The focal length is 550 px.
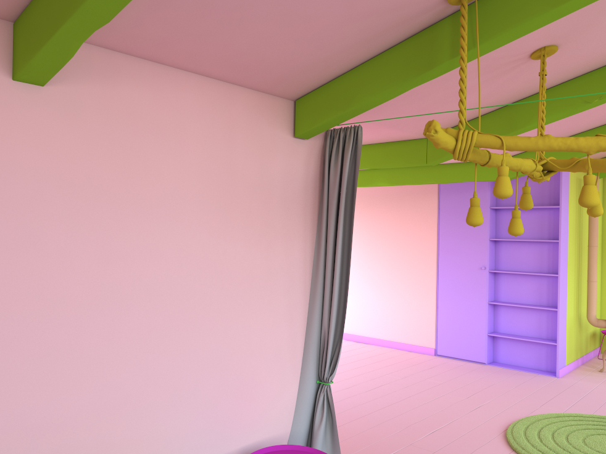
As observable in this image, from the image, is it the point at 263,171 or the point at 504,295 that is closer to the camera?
the point at 263,171

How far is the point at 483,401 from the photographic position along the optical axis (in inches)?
249

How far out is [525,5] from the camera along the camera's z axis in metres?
3.02

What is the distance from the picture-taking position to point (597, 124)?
20.8 feet

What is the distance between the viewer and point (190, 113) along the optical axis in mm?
3450

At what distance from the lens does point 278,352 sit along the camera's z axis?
13.3ft

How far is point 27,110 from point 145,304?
1.23 m

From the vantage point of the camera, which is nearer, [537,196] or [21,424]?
[21,424]

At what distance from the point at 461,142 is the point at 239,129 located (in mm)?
1518

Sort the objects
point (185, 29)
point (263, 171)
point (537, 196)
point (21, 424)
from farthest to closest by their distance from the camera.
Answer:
point (537, 196)
point (263, 171)
point (185, 29)
point (21, 424)

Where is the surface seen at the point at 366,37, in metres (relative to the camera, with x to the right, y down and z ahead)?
(0.40, -1.18, 3.41)

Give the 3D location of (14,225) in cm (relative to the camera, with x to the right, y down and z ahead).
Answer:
(-141, -1, 267)

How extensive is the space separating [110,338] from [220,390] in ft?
3.03

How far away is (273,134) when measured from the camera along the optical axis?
13.1 ft

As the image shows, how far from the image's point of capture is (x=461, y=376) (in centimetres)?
744

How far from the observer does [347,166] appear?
4.16 m

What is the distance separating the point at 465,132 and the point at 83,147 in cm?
207

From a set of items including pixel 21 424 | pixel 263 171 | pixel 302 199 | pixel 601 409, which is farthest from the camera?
pixel 601 409

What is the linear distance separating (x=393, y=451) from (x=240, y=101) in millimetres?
3283

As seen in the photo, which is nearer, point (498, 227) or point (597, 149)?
point (597, 149)

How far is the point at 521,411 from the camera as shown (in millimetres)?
5989

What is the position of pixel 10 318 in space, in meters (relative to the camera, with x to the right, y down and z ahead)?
(-1.42, 0.44, 2.66)

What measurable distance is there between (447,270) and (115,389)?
6374 mm
